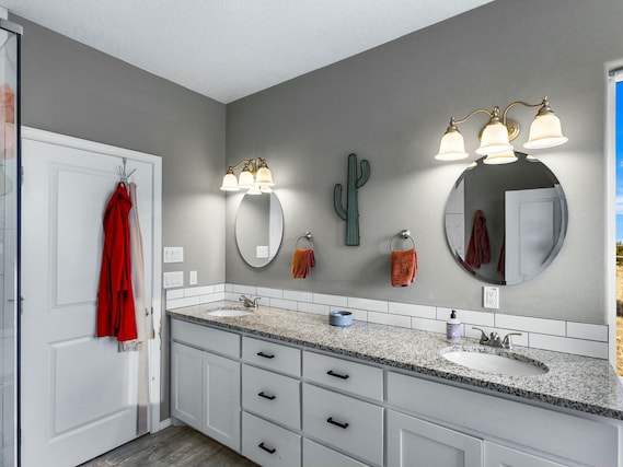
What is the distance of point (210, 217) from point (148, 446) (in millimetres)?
1774

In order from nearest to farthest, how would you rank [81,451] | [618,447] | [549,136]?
[618,447] < [549,136] < [81,451]

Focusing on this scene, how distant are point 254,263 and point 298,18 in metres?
1.82

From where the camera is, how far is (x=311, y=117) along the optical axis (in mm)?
2647

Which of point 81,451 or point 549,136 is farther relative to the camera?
point 81,451

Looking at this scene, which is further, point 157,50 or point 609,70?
point 157,50

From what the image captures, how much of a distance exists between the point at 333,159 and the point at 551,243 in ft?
4.71

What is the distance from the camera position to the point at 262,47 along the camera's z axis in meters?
2.33

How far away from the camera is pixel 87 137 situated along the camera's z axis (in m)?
2.30

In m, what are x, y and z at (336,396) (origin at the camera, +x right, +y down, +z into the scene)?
(0.13, 0.83, 1.77)

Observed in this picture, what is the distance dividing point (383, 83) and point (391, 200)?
78 cm

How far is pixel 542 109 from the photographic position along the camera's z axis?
1.56 meters

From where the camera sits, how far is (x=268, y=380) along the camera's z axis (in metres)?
2.05

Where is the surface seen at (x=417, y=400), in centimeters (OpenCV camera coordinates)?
(46, 73, 152)

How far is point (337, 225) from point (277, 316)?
77cm

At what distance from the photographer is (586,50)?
5.38ft

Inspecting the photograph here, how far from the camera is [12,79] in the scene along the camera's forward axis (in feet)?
3.35

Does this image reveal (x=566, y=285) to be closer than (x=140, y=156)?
Yes

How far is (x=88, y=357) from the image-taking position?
2291 millimetres

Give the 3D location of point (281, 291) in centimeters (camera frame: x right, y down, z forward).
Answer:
(-23, 46, 277)

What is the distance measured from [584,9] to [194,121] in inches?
105

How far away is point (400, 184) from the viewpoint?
7.19 feet

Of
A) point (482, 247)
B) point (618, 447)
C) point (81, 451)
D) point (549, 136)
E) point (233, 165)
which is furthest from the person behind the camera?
point (233, 165)
